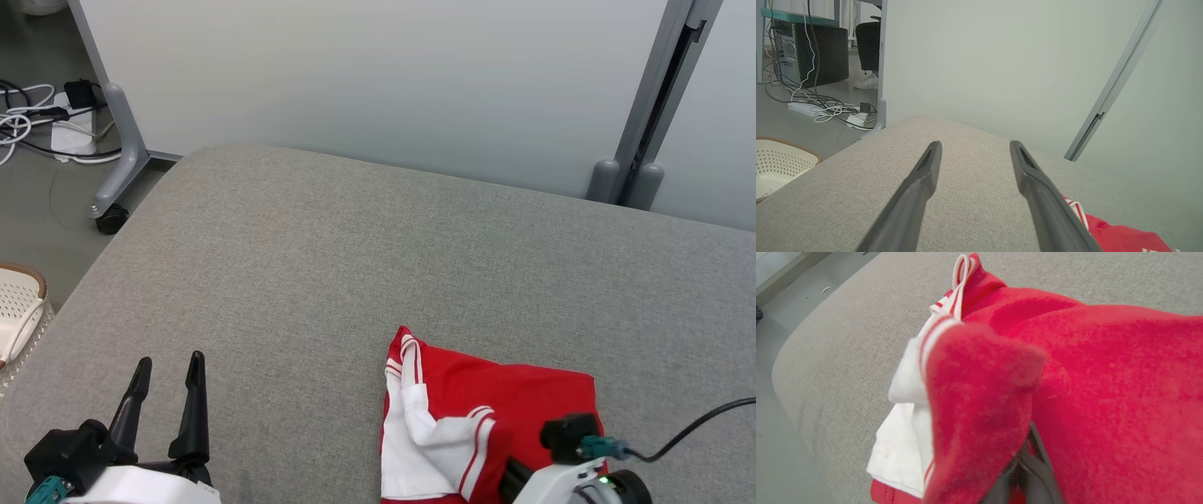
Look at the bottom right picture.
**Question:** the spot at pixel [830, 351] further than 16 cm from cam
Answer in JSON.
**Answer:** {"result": true}

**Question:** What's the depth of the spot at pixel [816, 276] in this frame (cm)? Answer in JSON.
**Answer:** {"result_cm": 181.7}

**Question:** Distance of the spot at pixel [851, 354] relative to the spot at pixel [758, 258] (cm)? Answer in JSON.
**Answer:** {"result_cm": 214.9}

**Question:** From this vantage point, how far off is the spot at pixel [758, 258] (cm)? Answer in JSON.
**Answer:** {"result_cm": 181.5}

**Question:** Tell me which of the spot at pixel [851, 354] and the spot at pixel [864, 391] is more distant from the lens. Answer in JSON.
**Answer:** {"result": "spot at pixel [851, 354]"}

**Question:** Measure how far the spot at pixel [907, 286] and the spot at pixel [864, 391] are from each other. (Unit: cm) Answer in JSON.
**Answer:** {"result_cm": 15.2}

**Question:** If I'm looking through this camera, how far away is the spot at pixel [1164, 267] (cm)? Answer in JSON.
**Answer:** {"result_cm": 15.7}

